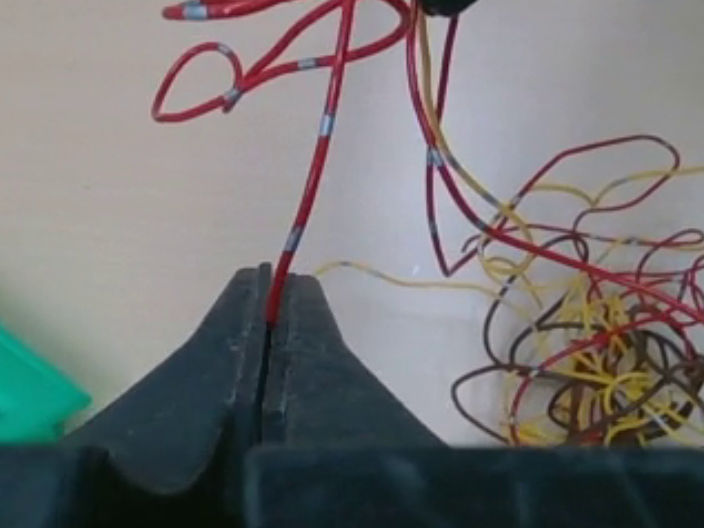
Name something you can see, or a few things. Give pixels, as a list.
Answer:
- red strand (316, 167)

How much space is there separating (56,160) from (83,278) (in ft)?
0.200

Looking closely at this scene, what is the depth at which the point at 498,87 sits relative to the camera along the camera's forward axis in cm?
36.2

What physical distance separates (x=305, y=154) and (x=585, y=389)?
0.147 meters

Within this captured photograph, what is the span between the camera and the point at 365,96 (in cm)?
37.3

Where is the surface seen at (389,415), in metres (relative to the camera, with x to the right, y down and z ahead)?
(0.004, 0.015, 0.086)

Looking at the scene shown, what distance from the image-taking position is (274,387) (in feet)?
0.307

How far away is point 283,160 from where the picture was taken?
0.372 meters

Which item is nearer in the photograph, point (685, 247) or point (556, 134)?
point (685, 247)

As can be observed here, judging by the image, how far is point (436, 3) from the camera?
0.143 m

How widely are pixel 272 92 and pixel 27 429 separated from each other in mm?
173

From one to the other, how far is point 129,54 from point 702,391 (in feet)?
0.934

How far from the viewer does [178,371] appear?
0.098m

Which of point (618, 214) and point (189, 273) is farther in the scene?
point (189, 273)

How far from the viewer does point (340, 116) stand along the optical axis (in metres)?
0.373

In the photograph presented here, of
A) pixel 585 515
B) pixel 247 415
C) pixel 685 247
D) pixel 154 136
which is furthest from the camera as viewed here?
pixel 154 136

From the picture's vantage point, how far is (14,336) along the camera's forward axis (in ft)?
1.232

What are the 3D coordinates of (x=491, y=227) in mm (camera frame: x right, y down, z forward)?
(55, -15, 345)
